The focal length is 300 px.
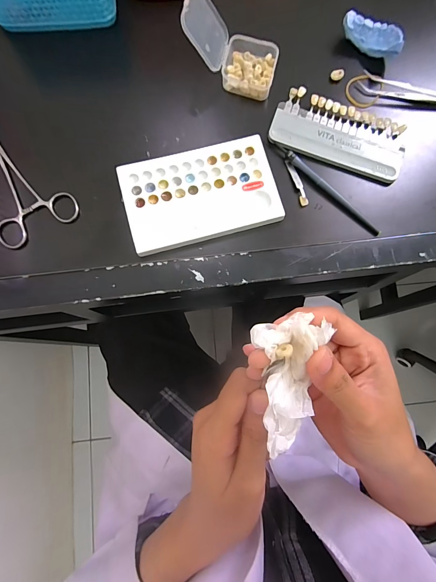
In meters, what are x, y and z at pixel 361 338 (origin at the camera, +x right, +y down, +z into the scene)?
(0.091, 0.031, 0.181)

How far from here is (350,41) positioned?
1.161 ft

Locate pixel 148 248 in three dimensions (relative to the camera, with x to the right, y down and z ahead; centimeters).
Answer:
(-6.7, -4.1, 30.6)

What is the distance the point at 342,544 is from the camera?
189 mm

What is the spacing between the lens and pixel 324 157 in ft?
1.073

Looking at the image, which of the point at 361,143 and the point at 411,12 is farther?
the point at 411,12

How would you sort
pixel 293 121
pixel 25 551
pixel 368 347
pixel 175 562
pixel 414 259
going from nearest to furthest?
pixel 368 347 → pixel 175 562 → pixel 414 259 → pixel 293 121 → pixel 25 551

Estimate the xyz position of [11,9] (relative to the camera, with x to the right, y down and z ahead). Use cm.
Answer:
(-20.8, -28.4, 34.4)

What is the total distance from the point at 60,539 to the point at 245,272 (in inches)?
36.23

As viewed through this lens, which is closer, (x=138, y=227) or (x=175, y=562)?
(x=175, y=562)

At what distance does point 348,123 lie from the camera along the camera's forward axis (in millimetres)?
335

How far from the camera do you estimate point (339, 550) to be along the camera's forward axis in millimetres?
187

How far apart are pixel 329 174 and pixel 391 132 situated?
85 millimetres

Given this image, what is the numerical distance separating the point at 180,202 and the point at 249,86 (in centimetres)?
15.3

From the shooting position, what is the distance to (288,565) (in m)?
0.199

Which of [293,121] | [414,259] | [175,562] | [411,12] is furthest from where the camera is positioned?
[411,12]

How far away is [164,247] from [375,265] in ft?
0.713

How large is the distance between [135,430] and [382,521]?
0.300 metres

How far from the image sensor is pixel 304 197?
1.046 ft

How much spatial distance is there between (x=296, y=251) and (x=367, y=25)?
26.7 cm

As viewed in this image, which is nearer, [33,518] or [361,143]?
[361,143]

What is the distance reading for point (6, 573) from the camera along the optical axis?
59.3 centimetres

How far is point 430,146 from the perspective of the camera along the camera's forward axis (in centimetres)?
33.2
